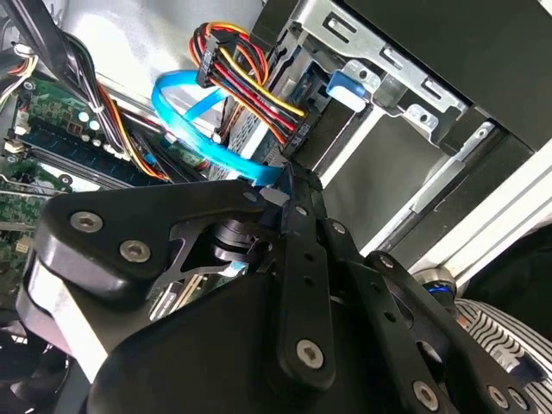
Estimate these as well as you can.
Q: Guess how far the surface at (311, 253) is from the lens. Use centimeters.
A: 9.3 cm
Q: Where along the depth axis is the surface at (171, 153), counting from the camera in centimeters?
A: 25.4 cm
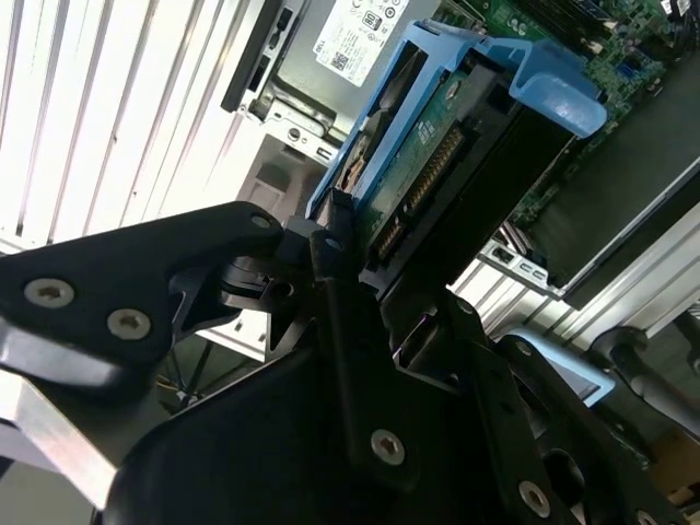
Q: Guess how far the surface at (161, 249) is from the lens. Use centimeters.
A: 8.7 cm
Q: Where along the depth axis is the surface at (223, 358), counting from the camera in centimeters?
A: 167.7 cm
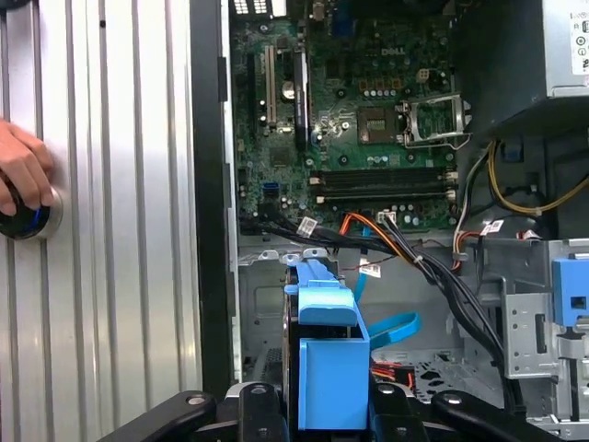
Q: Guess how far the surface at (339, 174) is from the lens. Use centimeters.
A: 40.2 cm
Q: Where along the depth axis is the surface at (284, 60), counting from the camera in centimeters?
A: 40.5 cm
